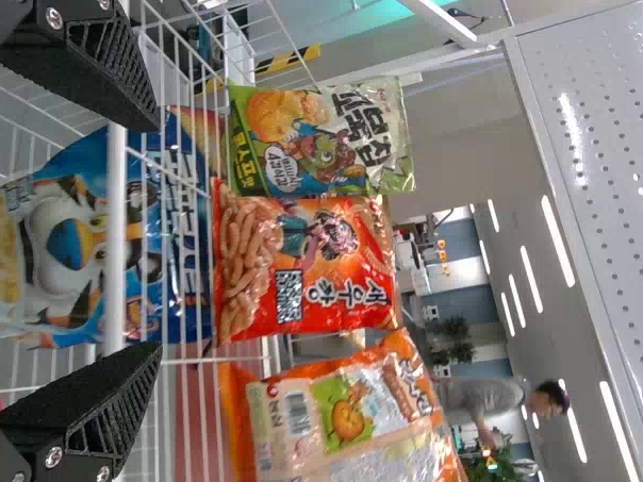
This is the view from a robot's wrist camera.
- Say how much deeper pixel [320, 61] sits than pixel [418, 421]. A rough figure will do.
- It's 159 cm deeper.
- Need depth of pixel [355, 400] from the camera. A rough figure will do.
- 39 cm or so.
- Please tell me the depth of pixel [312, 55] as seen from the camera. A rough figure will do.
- Its depth is about 201 cm.
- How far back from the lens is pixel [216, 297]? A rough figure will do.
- I'd estimate 40 cm.
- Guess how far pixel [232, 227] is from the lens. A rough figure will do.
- Roughly 41 cm from the viewpoint.
